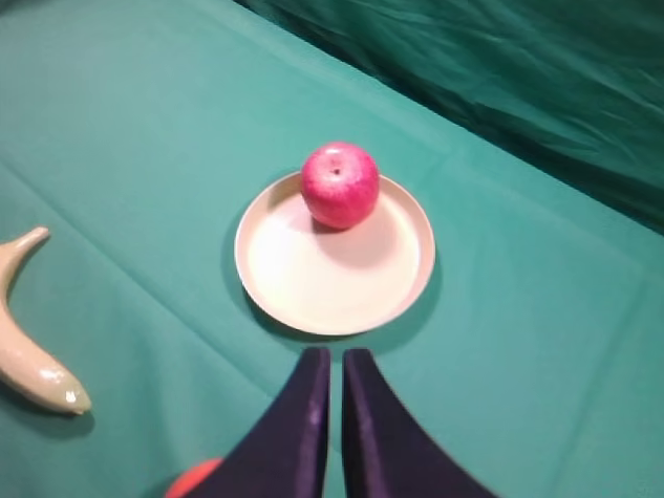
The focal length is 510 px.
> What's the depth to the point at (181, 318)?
46.0 cm
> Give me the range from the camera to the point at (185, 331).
45.3 cm
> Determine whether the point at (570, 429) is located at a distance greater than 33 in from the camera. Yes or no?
no
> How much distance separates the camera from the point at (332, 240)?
50.1 cm
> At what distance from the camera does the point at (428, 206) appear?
52.8 cm
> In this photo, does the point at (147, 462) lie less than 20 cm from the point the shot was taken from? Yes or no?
no
